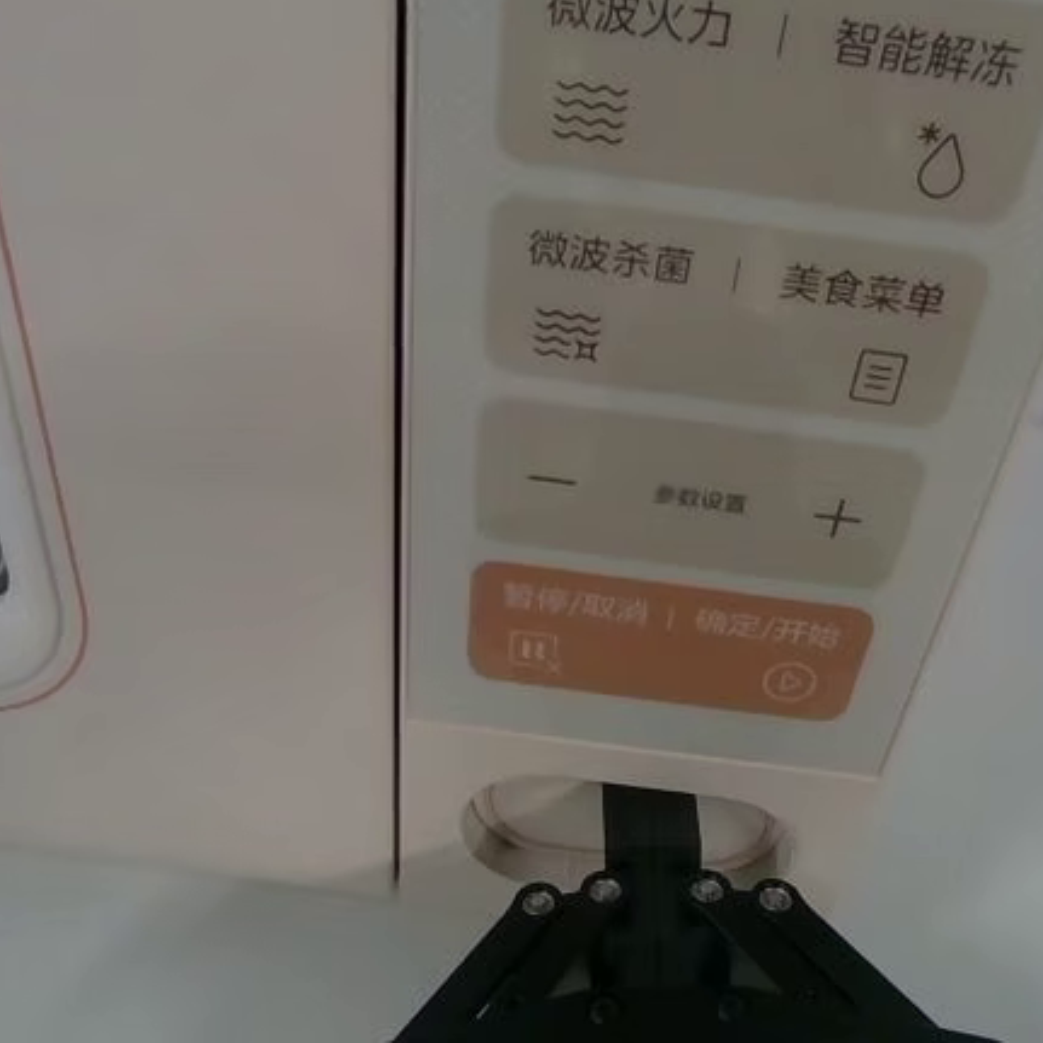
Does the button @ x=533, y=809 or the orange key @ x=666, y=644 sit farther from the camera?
The button

